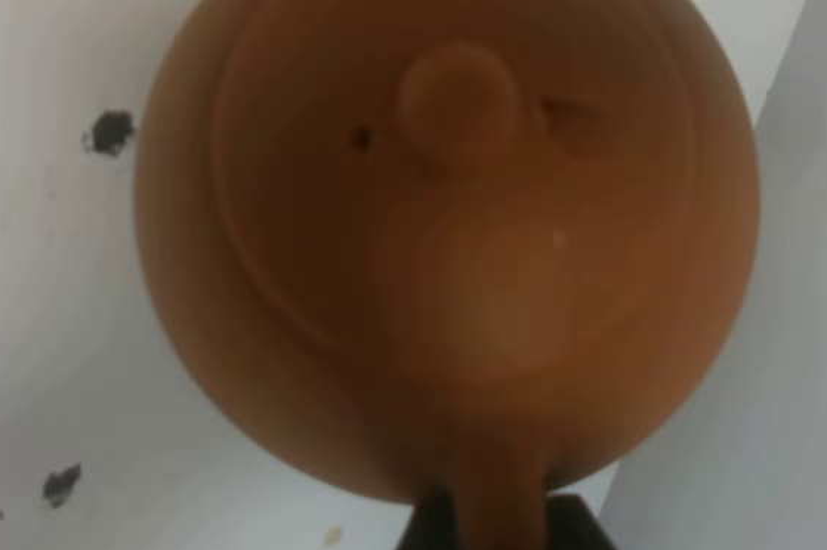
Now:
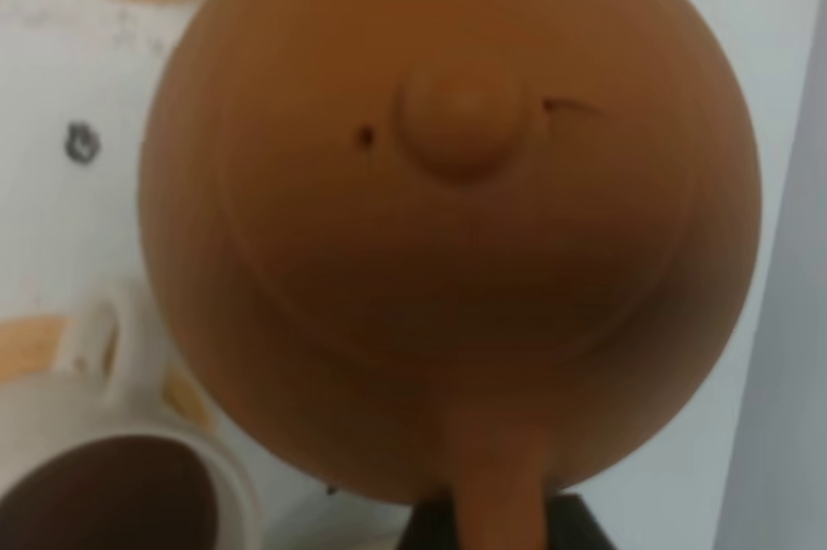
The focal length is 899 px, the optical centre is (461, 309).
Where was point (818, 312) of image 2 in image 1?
out of view
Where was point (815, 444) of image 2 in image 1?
out of view
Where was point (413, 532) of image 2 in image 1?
on the gripper
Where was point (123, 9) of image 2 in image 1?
out of view
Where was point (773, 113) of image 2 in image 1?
out of view
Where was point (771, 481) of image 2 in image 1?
out of view
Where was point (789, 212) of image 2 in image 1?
out of view
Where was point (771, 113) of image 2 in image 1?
out of view
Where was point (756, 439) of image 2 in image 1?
out of view
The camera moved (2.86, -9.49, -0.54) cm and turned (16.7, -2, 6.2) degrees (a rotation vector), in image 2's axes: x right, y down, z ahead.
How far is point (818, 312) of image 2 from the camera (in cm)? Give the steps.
In image 1: out of view, so can't triangulate
Depth ≈ 37.8 cm
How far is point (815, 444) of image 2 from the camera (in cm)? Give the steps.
In image 1: out of view, so can't triangulate
Depth ≈ 37.8 cm
